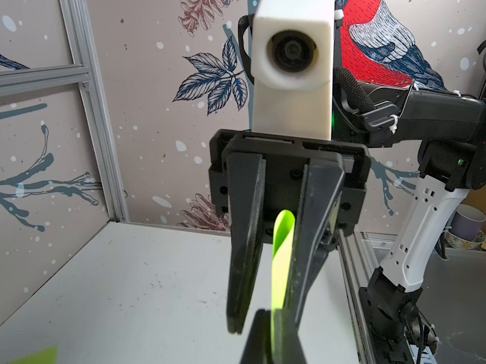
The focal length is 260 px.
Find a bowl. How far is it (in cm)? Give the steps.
Position in the image: (460, 243)
Endpoints: (445, 240), (485, 240)
Apparent size = 485 - 445 = 40 px
Physical size ≈ 11.6 cm
Distance from the camera = focal length × physical size / apparent size = 260 × 11.6 / 40 = 75.4 cm
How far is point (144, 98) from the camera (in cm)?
70.6
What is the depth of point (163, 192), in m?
0.83
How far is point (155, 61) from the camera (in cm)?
66.3
